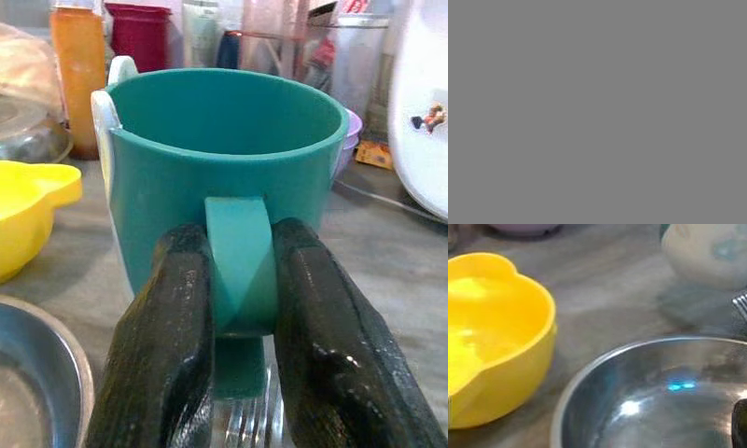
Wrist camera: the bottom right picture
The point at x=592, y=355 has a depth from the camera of 28.3 cm.
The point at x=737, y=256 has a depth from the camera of 24.7 cm.
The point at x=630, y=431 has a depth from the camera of 21.6 cm.
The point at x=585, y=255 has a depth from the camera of 41.1 cm.
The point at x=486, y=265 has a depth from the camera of 27.1 cm.
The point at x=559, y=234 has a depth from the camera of 44.5 cm.
